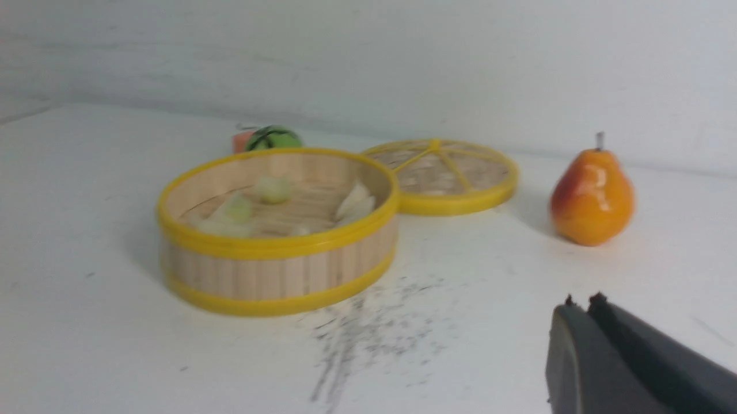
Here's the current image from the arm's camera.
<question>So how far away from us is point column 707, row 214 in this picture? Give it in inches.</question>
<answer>19.3 inches</answer>
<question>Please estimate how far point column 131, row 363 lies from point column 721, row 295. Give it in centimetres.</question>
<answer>39.8 centimetres</answer>
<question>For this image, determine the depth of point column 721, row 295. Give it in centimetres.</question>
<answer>37.2 centimetres</answer>
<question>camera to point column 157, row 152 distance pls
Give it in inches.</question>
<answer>25.3 inches</answer>
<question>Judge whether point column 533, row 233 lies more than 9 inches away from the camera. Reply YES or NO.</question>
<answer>YES</answer>
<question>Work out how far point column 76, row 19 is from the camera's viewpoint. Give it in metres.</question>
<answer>0.713 metres</answer>
